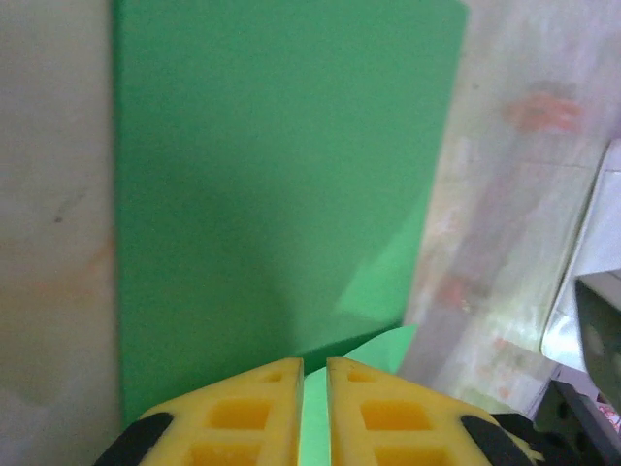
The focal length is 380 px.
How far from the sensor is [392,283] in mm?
131

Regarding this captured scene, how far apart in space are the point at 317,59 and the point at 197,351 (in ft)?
0.217

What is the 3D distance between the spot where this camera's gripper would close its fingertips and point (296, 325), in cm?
0.8

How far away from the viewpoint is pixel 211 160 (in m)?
0.069

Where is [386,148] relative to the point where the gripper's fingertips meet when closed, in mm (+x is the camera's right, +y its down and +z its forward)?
(21, -54, 13)

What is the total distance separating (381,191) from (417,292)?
5.4 cm

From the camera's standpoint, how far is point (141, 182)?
2.40 inches

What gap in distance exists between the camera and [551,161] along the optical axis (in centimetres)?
24.7

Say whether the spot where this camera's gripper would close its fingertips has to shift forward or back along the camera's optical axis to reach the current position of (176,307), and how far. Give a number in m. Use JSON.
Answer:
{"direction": "back", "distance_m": 0.024}

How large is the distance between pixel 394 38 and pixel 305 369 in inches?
3.63

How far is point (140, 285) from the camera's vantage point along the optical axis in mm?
65

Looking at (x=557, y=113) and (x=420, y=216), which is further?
(x=557, y=113)

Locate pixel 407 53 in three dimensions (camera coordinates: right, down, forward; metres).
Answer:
(0.026, -0.049, 0.104)

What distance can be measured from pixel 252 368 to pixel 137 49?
0.070 metres

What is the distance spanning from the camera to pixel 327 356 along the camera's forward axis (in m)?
0.113

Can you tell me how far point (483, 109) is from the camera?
5.87 inches

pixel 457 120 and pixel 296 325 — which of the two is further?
pixel 457 120

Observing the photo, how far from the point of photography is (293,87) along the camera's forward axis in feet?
0.258

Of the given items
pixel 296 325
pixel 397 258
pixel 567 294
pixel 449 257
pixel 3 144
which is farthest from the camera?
pixel 567 294

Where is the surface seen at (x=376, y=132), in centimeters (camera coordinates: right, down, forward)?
(1.8, -2.7, 10.3)

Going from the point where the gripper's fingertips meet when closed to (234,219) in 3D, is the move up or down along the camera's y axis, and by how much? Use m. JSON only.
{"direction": "up", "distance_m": 0.032}

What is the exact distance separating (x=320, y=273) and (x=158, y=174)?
5.1cm

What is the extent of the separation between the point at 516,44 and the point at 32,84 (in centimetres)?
17.4

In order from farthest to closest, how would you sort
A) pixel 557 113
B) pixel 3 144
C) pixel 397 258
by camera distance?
1. pixel 557 113
2. pixel 397 258
3. pixel 3 144

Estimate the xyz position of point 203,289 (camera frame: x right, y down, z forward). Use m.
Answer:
(-0.021, 0.011, 0.075)

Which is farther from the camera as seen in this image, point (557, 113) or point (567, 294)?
point (567, 294)

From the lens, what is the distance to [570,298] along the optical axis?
38.8cm
